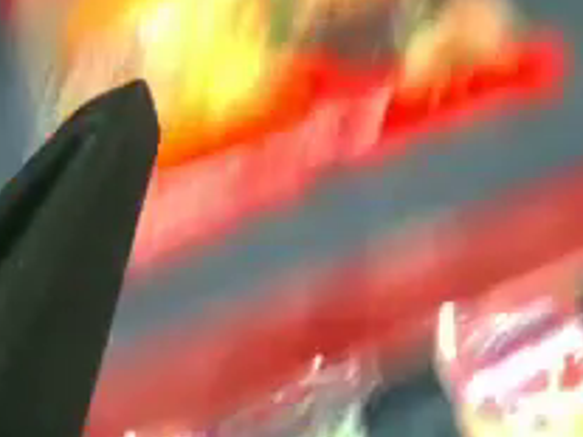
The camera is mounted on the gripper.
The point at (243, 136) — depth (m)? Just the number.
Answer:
0.313
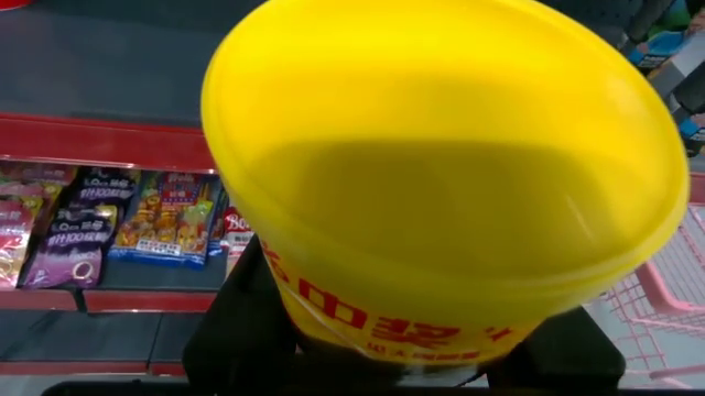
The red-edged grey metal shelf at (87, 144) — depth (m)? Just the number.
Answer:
0.303
